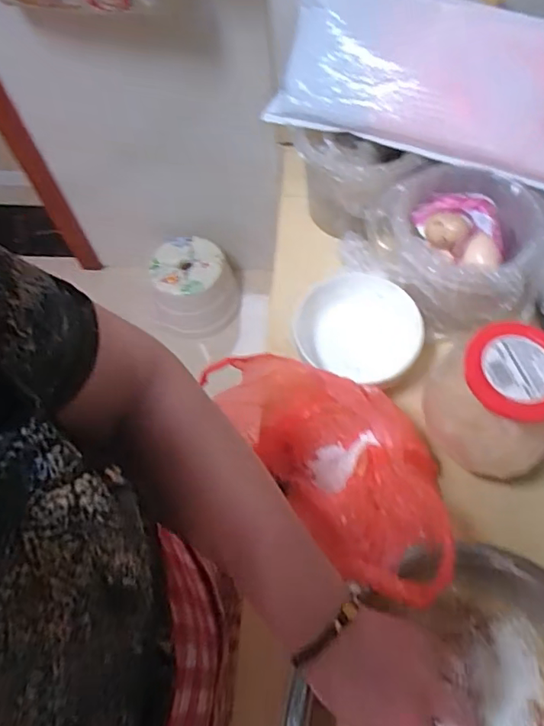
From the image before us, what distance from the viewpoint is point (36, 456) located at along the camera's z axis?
9.93 inches

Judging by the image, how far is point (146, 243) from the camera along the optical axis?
1.500 meters

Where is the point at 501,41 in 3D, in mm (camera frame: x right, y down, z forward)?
(275, -387, 585)

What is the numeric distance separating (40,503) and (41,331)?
7.9 cm

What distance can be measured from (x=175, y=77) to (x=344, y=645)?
114.2cm

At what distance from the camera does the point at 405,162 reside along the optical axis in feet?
2.105

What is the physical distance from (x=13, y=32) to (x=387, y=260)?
98.3 cm

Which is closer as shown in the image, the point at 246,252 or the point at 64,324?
the point at 64,324

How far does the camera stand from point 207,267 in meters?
1.512

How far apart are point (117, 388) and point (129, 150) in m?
1.123

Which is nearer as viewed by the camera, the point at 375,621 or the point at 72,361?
the point at 72,361

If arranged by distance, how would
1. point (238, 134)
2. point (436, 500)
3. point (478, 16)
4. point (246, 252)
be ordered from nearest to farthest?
point (436, 500)
point (478, 16)
point (238, 134)
point (246, 252)

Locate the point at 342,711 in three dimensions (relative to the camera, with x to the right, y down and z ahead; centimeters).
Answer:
(4.8, 22.4, 37.4)

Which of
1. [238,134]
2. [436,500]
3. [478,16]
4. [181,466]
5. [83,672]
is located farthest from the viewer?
[238,134]

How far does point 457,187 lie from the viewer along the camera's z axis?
64.2 centimetres

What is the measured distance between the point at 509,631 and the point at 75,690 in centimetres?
39.6

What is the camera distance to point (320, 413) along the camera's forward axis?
0.611 m

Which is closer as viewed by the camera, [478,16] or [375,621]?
[375,621]

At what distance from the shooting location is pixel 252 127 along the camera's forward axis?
1217 mm

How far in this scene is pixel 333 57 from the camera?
61.2cm

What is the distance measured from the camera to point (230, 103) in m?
1.173

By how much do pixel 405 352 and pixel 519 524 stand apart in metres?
0.230

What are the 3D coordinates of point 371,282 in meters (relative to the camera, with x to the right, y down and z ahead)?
(0.125, -0.102, 0.655)
